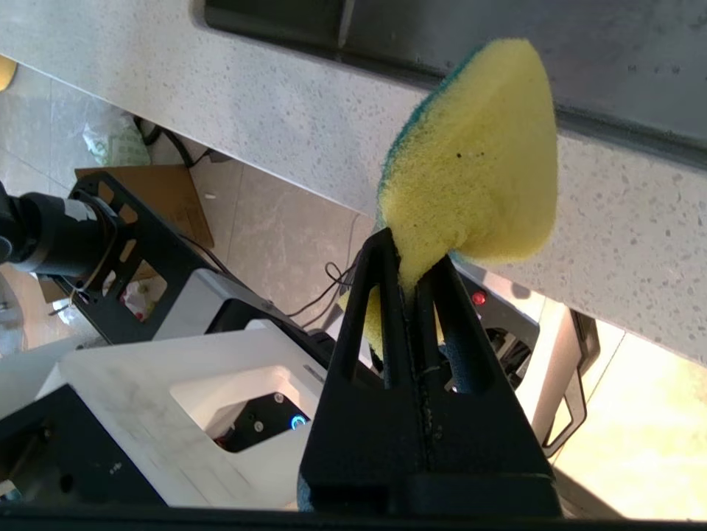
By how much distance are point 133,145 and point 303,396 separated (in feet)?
5.409

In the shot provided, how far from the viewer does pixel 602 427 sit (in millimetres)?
1128

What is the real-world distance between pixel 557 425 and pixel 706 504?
398 millimetres

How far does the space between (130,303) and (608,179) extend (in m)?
0.505

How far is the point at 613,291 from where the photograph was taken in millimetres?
283

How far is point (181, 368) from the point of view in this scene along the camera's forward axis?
315 millimetres

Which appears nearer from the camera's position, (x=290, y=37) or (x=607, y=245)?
(x=607, y=245)

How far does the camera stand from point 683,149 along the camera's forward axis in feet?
1.329

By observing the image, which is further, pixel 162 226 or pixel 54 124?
pixel 54 124

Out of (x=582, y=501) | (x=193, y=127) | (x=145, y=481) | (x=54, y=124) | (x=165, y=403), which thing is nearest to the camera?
(x=145, y=481)

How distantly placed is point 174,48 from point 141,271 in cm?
24.3

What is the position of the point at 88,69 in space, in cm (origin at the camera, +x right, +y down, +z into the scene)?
(-29.3, -21.5, 52.4)

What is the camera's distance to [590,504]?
1.132m

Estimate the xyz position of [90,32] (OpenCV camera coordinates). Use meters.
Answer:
(-0.284, -0.250, 0.512)

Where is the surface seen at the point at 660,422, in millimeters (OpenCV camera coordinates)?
(699, 358, 1068)

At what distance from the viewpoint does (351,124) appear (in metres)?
0.361

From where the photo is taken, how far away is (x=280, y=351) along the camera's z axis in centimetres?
43.5

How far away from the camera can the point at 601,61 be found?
43.8 cm

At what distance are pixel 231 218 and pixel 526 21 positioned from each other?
131.3cm

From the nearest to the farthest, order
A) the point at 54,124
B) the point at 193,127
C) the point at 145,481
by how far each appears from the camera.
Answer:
the point at 145,481 → the point at 193,127 → the point at 54,124

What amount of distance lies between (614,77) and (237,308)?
422mm

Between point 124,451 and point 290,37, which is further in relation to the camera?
point 290,37

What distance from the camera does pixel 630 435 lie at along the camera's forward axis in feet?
3.602
